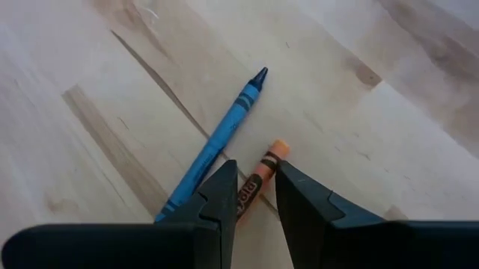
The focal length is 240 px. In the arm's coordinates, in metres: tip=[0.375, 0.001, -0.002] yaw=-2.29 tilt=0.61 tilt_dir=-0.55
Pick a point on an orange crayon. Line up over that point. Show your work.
Orange crayon: pixel (257, 182)
Going straight down, the gripper lands at: (261, 173)
Offset right in the image ≈ -0.002 m
Offset up in the image ≈ -0.003 m
Image right, in the arm's axes = (cos(yaw), sin(yaw)) = (cos(-2.29), sin(-2.29)) = (-0.659, -0.752)
Image up, in the arm's axes = (-sin(yaw), cos(yaw)) = (0.752, -0.659)
Move = offset right × image right + offset up × image up = -0.002 × (-0.659, -0.752) + (-0.003) × (0.752, -0.659) = (-0.001, 0.003) m
Target = tip + move = (0.375, 0.001) + (-0.001, 0.003) = (0.374, 0.004) m
Length of the move = √((-0.001)² + 0.003²) = 0.003 m
Lined up before the move (within 0.02 m)? 0.003 < 0.02, so yes
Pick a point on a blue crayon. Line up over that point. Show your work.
Blue crayon: pixel (235, 116)
Going straight down, the gripper lands at: (261, 173)
Offset right in the image ≈ -0.012 m
Offset up in the image ≈ 0.028 m
Image right, in the arm's axes = (cos(yaw), sin(yaw)) = (cos(-2.29), sin(-2.29)) = (-0.659, -0.752)
Image up, in the arm's axes = (-sin(yaw), cos(yaw)) = (0.752, -0.659)
Move = offset right × image right + offset up × image up = -0.012 × (-0.659, -0.752) + 0.028 × (0.752, -0.659) = (0.029, -0.009) m
Target = tip + move = (0.375, 0.001) + (0.029, -0.009) = (0.404, -0.008) m
Length of the move = √(0.029² + (-0.009)²) = 0.030 m
Lined up before the move (within 0.02 m)? 0.030 ≥ 0.02, so no
